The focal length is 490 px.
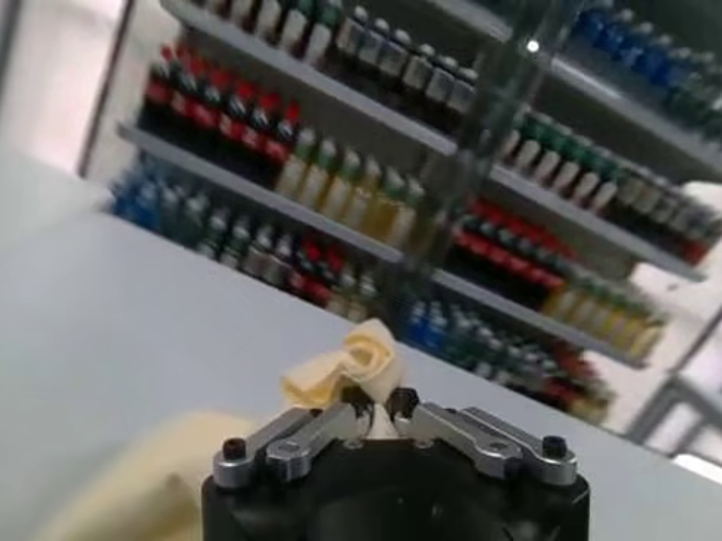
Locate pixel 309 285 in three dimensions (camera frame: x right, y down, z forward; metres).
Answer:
(-0.160, 0.048, 1.501)

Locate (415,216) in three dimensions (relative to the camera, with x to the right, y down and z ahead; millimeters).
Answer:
(165, -163, 1484)

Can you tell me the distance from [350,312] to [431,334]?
11.04 inches

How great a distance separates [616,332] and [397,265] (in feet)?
2.753

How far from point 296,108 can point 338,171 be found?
0.327 meters

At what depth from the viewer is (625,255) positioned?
1.979 meters

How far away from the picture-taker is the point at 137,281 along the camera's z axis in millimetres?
546

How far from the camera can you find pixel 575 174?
1513mm

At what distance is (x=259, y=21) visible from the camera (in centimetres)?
127.7

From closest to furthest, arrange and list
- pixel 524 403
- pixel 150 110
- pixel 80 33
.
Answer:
pixel 524 403, pixel 150 110, pixel 80 33

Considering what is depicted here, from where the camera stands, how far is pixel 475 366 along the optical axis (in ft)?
5.456

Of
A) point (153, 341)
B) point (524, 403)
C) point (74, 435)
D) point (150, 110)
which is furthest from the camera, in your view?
point (150, 110)

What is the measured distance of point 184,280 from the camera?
0.591 metres

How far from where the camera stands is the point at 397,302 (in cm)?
150.0

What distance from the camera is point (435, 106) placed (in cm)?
142.0

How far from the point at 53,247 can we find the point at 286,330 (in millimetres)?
277

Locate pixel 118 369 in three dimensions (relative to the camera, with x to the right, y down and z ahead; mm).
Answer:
(-212, 87, 416)

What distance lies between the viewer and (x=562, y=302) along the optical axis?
163.9cm

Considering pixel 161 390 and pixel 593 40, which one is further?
pixel 593 40

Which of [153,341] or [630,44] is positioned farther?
[630,44]

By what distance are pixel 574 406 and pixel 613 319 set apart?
13.75 inches

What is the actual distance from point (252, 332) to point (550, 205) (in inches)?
47.61

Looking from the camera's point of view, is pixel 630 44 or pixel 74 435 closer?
pixel 74 435
